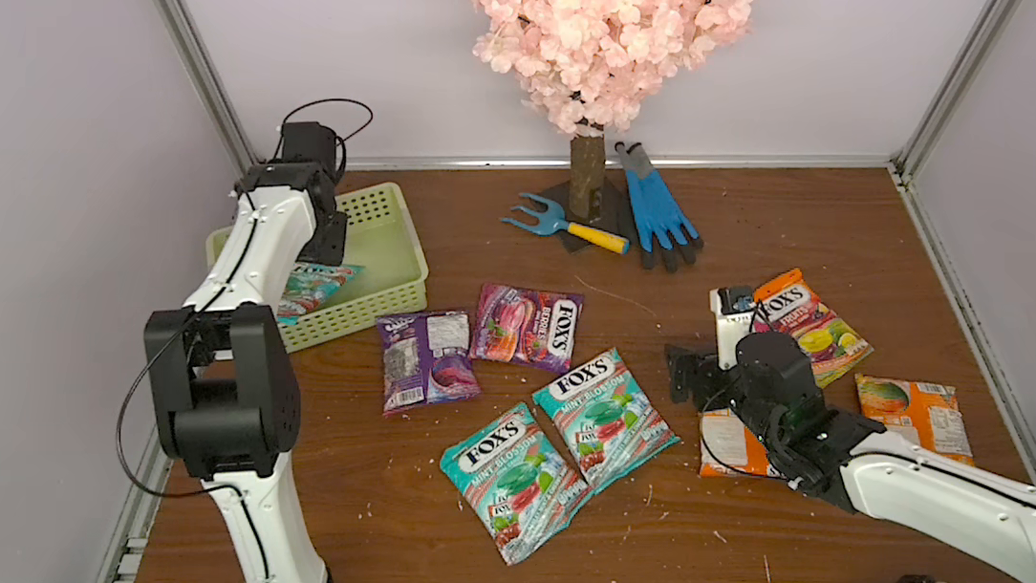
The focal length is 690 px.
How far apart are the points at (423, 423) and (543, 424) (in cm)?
16.1
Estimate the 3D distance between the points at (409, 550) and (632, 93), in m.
0.627
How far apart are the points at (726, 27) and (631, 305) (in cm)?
43.9
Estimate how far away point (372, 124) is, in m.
0.920
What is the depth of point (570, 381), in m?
0.941
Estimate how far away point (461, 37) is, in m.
0.765
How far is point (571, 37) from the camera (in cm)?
71.8
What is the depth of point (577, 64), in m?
0.782
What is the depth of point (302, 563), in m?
0.641
